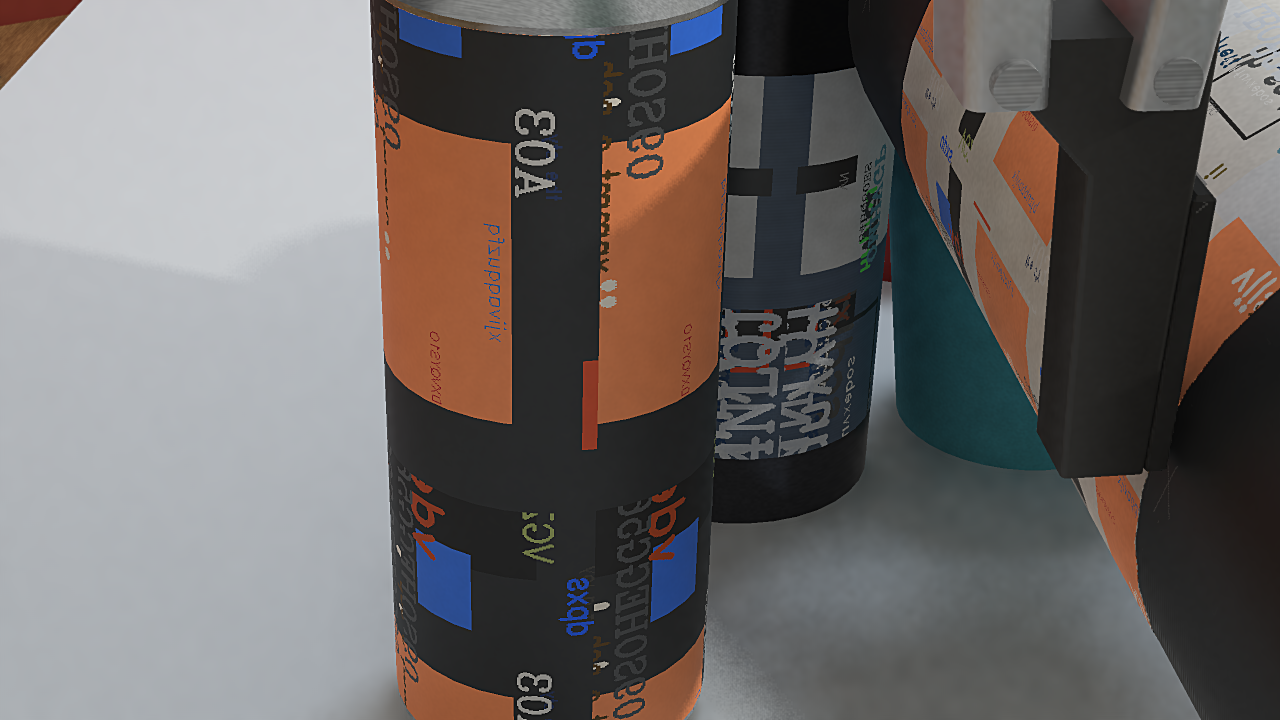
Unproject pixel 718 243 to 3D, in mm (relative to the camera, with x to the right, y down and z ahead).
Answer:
(12, -17, 298)

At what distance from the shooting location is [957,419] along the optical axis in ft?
1.369

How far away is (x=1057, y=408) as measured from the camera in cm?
20.5

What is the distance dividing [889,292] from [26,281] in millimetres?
211

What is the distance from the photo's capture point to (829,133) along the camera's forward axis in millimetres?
361

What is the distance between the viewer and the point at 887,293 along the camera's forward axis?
49.1 cm

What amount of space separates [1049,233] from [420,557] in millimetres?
119

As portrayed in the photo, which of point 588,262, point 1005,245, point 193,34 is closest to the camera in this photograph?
point 1005,245

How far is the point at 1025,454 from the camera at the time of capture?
0.416m

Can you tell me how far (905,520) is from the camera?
40.0 cm

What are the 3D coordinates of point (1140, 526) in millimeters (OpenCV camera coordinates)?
(54, 18, 217)

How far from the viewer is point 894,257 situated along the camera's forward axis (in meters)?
0.418

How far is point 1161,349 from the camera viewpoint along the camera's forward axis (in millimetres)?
199

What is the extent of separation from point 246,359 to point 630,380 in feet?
0.600

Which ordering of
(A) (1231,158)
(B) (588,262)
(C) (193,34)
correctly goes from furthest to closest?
(C) (193,34)
(B) (588,262)
(A) (1231,158)

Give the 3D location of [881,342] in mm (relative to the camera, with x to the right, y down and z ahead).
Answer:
(57, -4, 468)

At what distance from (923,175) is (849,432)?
0.107 m

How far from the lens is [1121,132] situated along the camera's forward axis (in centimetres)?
18.6

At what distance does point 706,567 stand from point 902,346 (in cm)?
11.2

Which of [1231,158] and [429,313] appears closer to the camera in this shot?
[1231,158]

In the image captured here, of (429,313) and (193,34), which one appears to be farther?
(193,34)

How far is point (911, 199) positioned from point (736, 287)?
0.050 meters

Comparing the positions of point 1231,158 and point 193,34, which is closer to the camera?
point 1231,158
